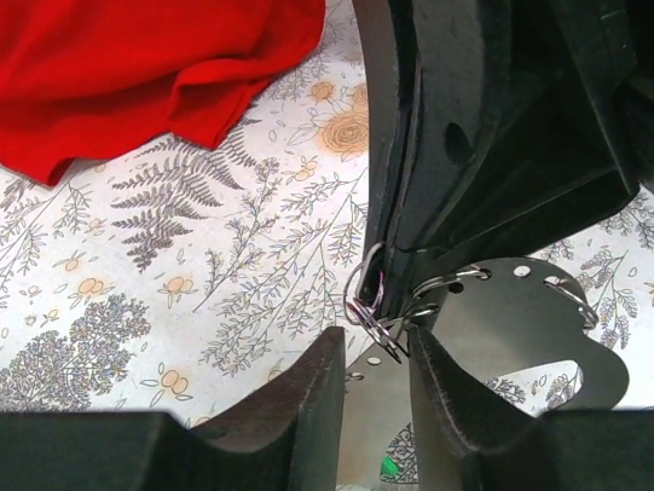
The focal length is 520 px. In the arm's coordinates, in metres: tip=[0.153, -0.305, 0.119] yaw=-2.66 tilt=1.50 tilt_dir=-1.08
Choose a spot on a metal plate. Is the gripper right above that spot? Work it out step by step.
Metal plate: pixel (507, 327)
Going straight down, the gripper lands at: (379, 330)
Error right in the picture ≈ 0.037 m
Error up in the picture ≈ 0.004 m
Picture right, in the arm's axes = (cos(yaw), sin(yaw)) = (cos(-2.66), sin(-2.66)) = (-0.886, -0.463)
Picture up, in the arm's axes = (-sin(yaw), cos(yaw)) = (0.463, -0.886)
Move = error right · picture right + error up · picture up = 0.037 · (-0.886, -0.463) + 0.004 · (0.463, -0.886) = (-0.031, -0.021) m
New position = tip + move = (0.153, -0.305) + (-0.031, -0.021) = (0.122, -0.326) m
Length of the move = √((-0.031)² + (-0.021)²) = 0.037 m
Lined up (within 0.02 m)? 0.037 ≥ 0.02, so no
